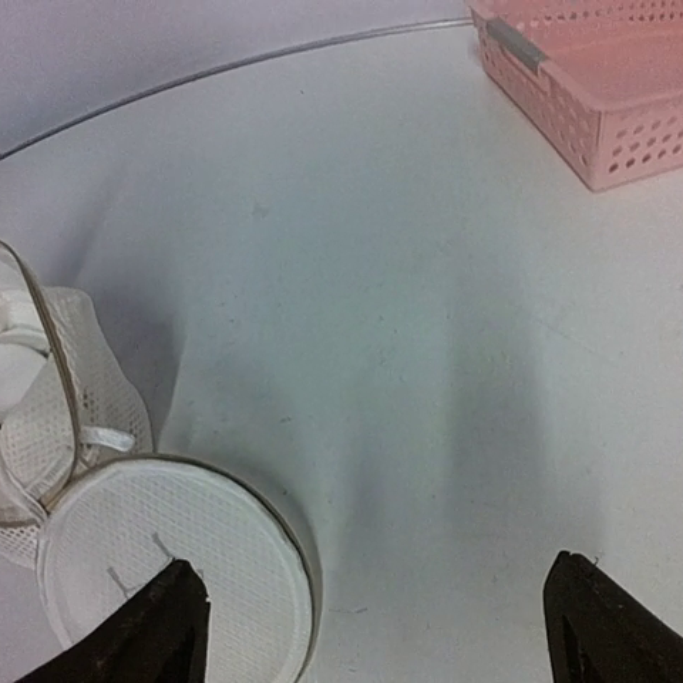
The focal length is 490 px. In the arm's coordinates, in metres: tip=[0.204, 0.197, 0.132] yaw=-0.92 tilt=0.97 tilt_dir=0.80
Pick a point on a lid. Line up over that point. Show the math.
Lid: at (134, 515)
Spot straight below the gripper: (444, 586)
Error right in the picture ≈ -0.156 m
Error up in the picture ≈ 0.030 m
Picture right, in the arm's axes = (cos(yaw), sin(yaw)) = (cos(-0.92), sin(-0.92)) = (0.606, -0.796)
Picture up, in the arm's axes = (-sin(yaw), cos(yaw)) = (0.796, 0.606)
Move = error right × picture right + error up × picture up = -0.156 × (0.606, -0.796) + 0.030 × (0.796, 0.606) = (-0.071, 0.142) m
Goal = tip + move = (0.204, 0.197) + (-0.071, 0.142) = (0.133, 0.339) m
Distance to move = √((-0.071)² + 0.142²) = 0.159 m
Already lined up (within 0.02 m)? 0.159 ≥ 0.02, so no
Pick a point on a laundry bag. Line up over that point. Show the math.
Laundry bag: at (2, 470)
Spot straight below the gripper: (444, 586)
Error right in the picture ≈ -0.221 m
Error up in the picture ≈ 0.040 m
Picture right, in the arm's axes = (cos(yaw), sin(yaw)) = (cos(-0.92), sin(-0.92)) = (0.606, -0.796)
Picture up, in the arm's axes = (-sin(yaw), cos(yaw)) = (0.796, 0.606)
Move = error right × picture right + error up × picture up = -0.221 × (0.606, -0.796) + 0.040 × (0.796, 0.606) = (-0.102, 0.200) m
Goal = tip + move = (0.204, 0.197) + (-0.102, 0.200) = (0.102, 0.397) m
Distance to move = √((-0.102)² + 0.200²) = 0.225 m
Already lined up (within 0.02 m)? 0.225 ≥ 0.02, so no
